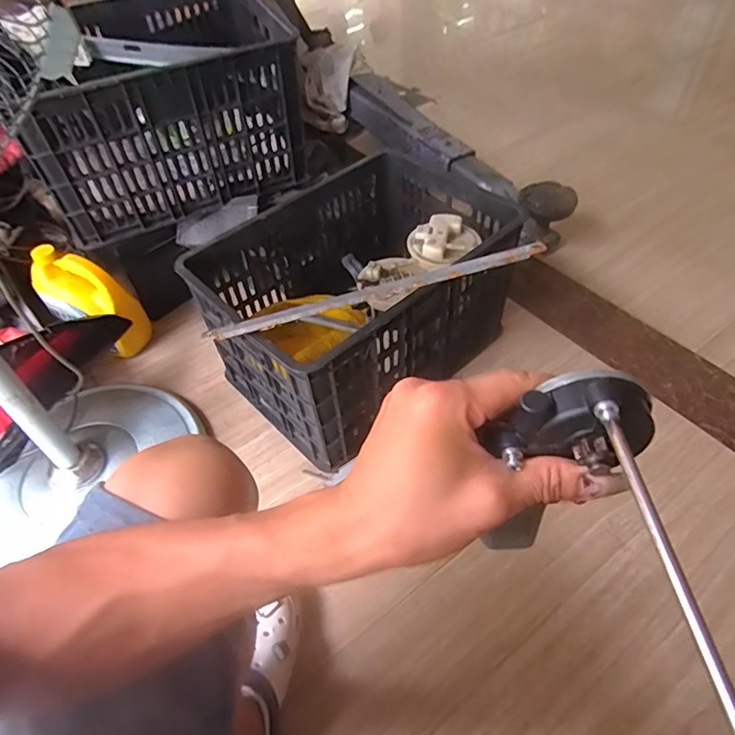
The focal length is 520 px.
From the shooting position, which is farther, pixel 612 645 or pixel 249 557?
pixel 612 645

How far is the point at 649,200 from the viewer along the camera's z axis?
1.303 metres

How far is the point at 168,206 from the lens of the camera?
989 millimetres

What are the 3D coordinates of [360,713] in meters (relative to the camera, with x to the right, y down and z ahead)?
(-0.008, 0.433, 0.647)

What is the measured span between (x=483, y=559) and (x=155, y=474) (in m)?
0.536

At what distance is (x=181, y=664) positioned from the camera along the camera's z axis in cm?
34.1

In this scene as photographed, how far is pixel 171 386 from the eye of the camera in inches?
39.84

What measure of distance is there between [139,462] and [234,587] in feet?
0.476

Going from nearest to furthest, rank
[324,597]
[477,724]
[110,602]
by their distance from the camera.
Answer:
[110,602] → [477,724] → [324,597]

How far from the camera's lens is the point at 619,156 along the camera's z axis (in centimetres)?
141.6

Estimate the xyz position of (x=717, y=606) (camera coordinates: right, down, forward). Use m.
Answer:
(0.475, 0.325, 0.704)

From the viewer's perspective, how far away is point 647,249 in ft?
3.903

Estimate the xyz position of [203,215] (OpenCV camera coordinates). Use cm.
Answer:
(-32.3, -29.9, 101.5)

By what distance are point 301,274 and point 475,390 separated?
0.841 m

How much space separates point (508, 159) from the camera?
147.4 cm

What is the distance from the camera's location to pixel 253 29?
1.033m

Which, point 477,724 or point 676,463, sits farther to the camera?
point 676,463

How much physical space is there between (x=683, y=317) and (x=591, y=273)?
21.0 centimetres

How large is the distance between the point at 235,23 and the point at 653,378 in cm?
109.8

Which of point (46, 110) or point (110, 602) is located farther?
point (46, 110)

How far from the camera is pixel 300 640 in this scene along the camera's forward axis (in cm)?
69.7

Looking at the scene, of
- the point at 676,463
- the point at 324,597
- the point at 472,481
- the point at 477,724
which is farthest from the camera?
the point at 676,463

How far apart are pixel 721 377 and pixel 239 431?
0.878m
